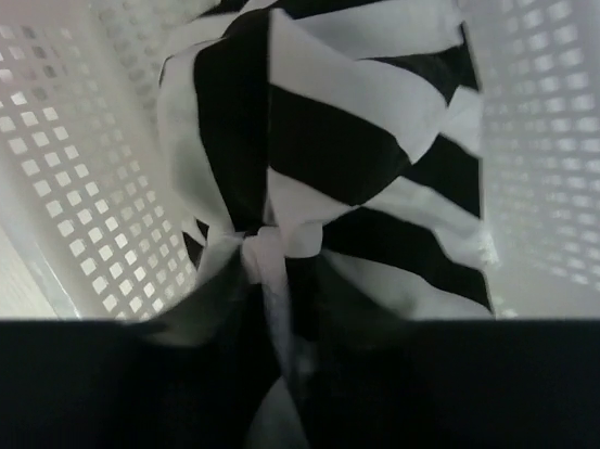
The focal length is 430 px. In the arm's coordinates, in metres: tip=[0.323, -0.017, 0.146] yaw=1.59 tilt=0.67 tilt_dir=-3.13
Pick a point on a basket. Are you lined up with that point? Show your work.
Basket: pixel (53, 20)
Where the gripper would land if lowered vertically: (278, 248)
Gap right in the picture ≈ -0.121 m
Gap up in the picture ≈ 0.095 m
Picture right, in the arm's axes = (cos(yaw), sin(yaw)) = (cos(1.59), sin(1.59)) = (-0.019, 1.000)
Picture up, in the arm's axes = (-sin(yaw), cos(yaw)) = (-1.000, -0.019)
Move = gap right × picture right + gap up × picture up = -0.121 × (-0.019, 1.000) + 0.095 × (-1.000, -0.019) = (-0.093, -0.123) m
Target = tip + move = (0.323, -0.017) + (-0.093, -0.123) = (0.230, -0.140) m
Length of the move = √((-0.093)² + (-0.123)²) = 0.154 m
Lined up (within 0.02 m)? 0.154 ≥ 0.02, so no
